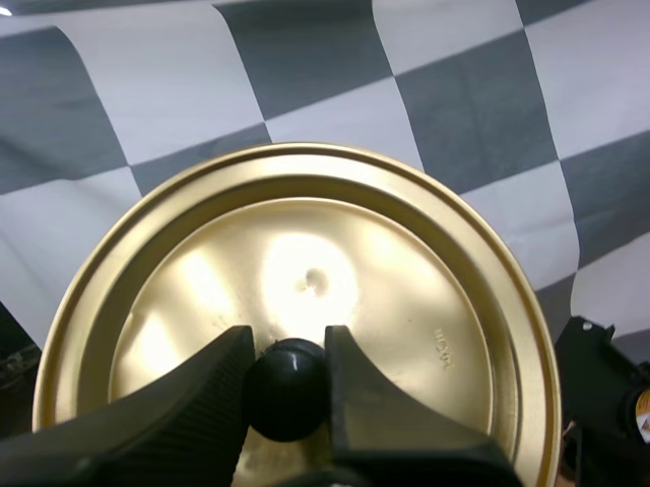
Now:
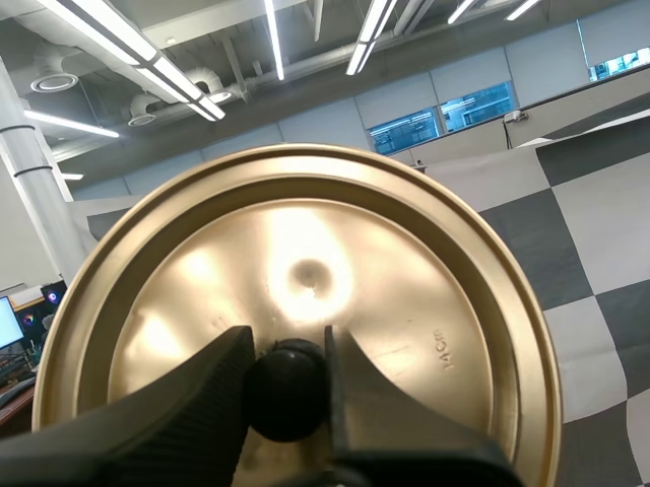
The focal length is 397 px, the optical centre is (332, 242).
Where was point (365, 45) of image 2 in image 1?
out of view
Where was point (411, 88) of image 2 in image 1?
out of view
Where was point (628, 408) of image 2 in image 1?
[576, 278]
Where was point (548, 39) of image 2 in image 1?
out of view
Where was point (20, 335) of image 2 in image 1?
out of view
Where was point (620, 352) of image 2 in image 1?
[577, 222]
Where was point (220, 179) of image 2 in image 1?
moved
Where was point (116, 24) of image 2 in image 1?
out of view
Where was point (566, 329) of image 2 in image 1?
[526, 198]
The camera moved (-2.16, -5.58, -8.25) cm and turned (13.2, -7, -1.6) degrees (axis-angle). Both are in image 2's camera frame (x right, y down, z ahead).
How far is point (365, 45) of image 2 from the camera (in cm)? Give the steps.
In image 1: out of view, so can't triangulate
Estimated depth ≈ 375.5 cm
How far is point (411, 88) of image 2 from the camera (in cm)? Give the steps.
In image 1: out of view, so can't triangulate
Estimated depth ≈ 476.0 cm
